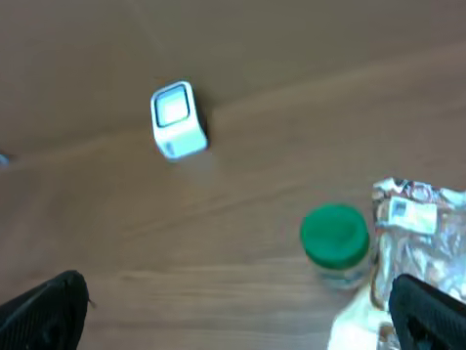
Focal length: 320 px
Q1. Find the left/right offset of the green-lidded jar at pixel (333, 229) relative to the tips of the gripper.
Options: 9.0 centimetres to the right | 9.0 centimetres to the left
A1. 9.0 centimetres to the right

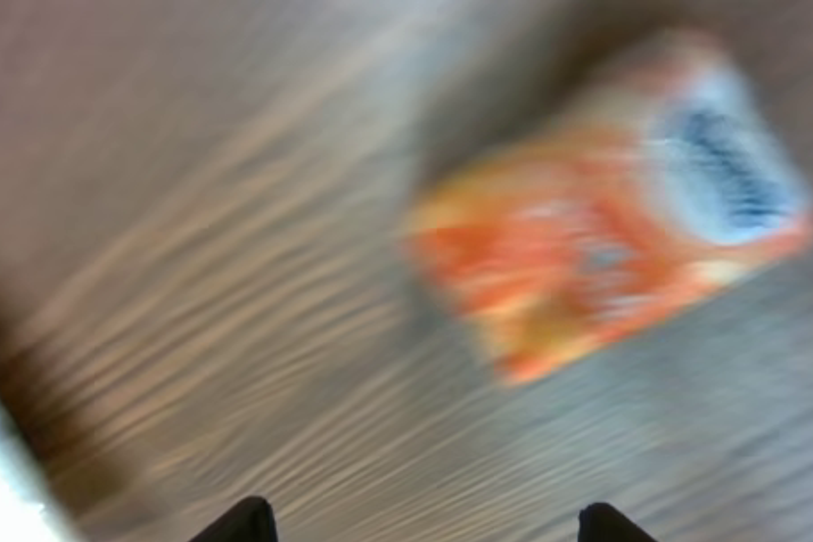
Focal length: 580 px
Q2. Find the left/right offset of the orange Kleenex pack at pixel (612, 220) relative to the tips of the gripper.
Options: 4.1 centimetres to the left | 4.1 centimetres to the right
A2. 4.1 centimetres to the right

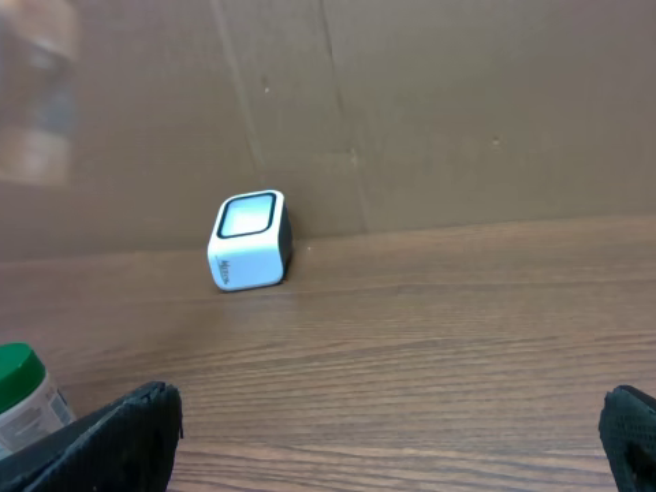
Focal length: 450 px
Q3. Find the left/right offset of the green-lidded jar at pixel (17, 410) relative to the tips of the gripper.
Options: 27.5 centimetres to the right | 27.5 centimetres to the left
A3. 27.5 centimetres to the left

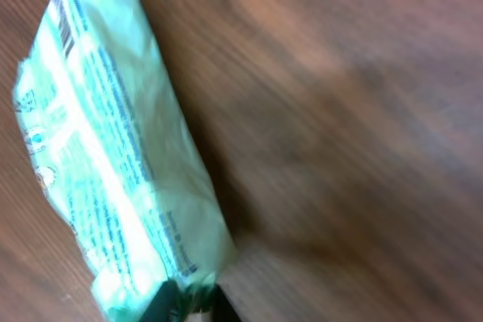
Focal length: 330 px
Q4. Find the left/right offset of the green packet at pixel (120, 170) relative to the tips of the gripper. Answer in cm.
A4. 2.0 centimetres to the left.

